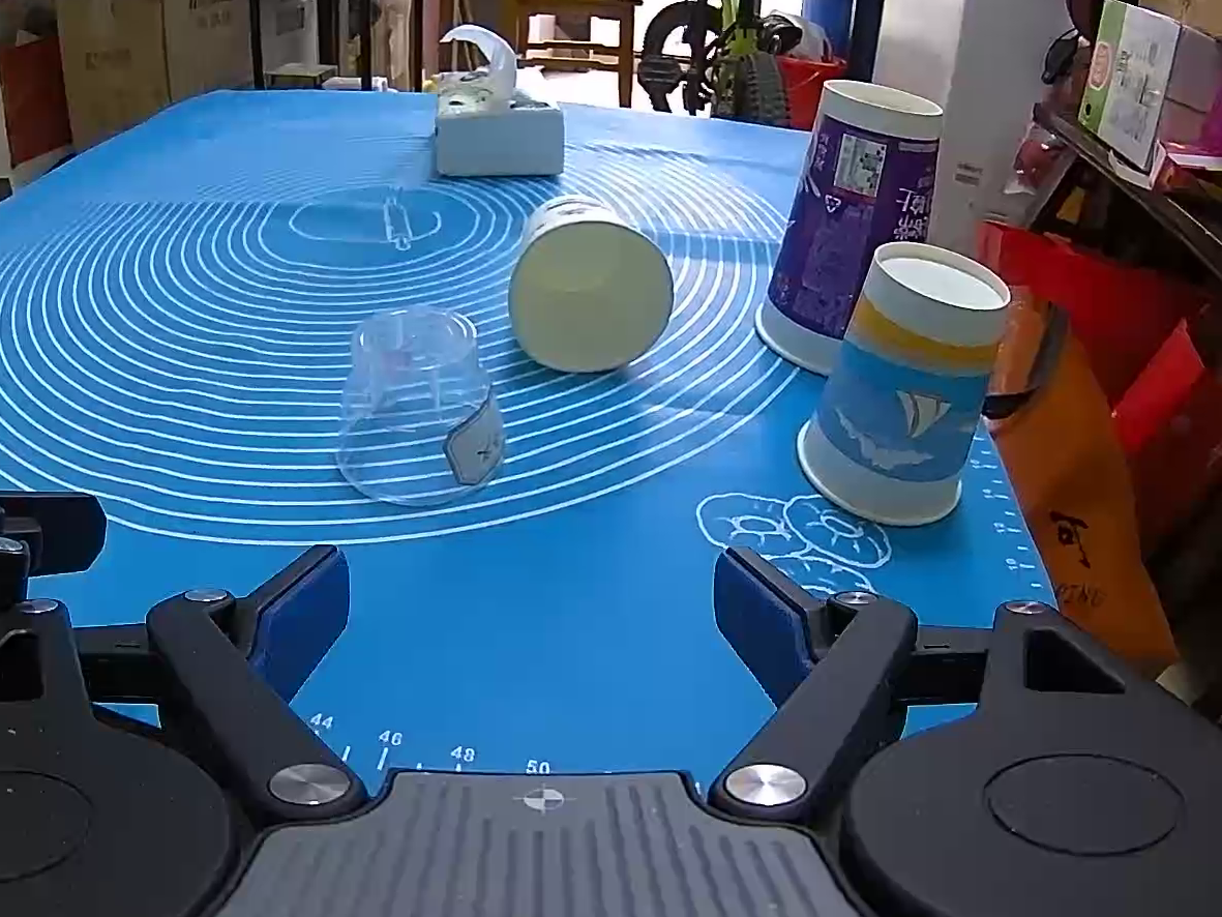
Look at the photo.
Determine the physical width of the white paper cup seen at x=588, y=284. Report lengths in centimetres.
6.7
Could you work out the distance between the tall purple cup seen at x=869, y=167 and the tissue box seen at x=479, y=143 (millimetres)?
294
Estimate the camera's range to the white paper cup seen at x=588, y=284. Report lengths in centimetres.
30.8
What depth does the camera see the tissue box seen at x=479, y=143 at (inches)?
20.1
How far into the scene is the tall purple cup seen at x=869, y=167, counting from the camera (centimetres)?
29.0
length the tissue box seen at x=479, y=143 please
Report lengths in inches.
3.5
